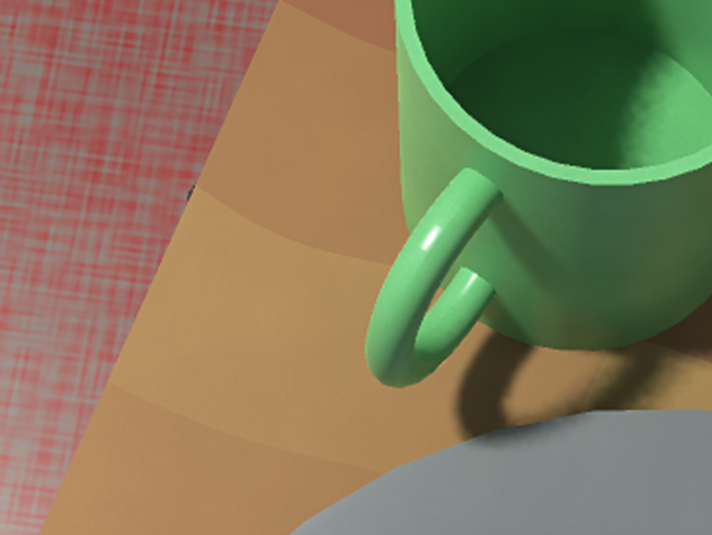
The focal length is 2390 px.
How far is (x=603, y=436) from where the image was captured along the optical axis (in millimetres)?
523

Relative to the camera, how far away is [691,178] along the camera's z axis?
17.84 inches

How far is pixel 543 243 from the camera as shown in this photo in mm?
483

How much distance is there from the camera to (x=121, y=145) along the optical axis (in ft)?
1.856

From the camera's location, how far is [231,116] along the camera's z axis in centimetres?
56.7

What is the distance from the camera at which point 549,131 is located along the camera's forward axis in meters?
0.559

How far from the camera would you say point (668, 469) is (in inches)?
20.51
